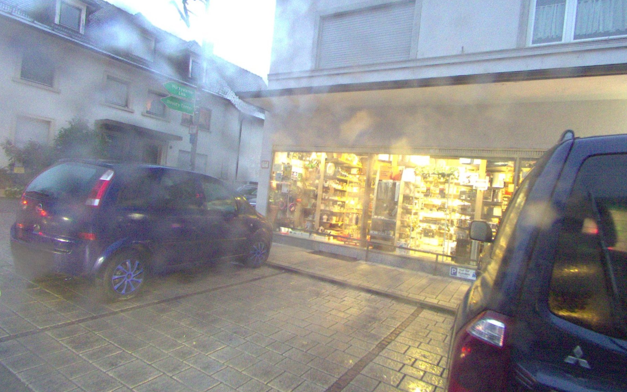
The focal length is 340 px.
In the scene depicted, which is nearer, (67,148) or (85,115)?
(67,148)

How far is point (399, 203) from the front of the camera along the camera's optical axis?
7960 millimetres

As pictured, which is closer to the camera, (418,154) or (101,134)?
(418,154)

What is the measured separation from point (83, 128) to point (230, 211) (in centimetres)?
1260

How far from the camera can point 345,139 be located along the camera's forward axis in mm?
8379

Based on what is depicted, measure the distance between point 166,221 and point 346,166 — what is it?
673 cm

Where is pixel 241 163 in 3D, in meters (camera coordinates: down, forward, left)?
(-1.96, 21.71, 4.51)

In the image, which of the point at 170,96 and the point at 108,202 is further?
the point at 170,96

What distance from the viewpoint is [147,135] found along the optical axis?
18301mm

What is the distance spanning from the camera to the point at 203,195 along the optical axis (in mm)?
5046

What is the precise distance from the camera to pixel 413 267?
286 inches

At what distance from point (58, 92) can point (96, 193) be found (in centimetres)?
1476

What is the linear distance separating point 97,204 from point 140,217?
0.47 m

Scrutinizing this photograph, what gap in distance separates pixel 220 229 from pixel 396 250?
172 inches

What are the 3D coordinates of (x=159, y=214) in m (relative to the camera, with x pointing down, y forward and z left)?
(0.23, 4.31, 1.92)

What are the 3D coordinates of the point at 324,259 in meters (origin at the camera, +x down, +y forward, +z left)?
(1.36, 7.61, -0.25)

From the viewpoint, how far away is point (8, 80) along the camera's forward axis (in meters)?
13.8

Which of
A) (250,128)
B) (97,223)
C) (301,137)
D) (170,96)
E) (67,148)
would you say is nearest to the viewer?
(97,223)

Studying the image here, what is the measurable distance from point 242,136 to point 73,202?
18.5 metres

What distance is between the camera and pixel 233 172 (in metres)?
21.3

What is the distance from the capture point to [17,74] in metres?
14.0

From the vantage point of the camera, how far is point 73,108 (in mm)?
15557

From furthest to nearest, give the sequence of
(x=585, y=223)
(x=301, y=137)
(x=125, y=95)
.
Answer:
(x=125, y=95), (x=301, y=137), (x=585, y=223)
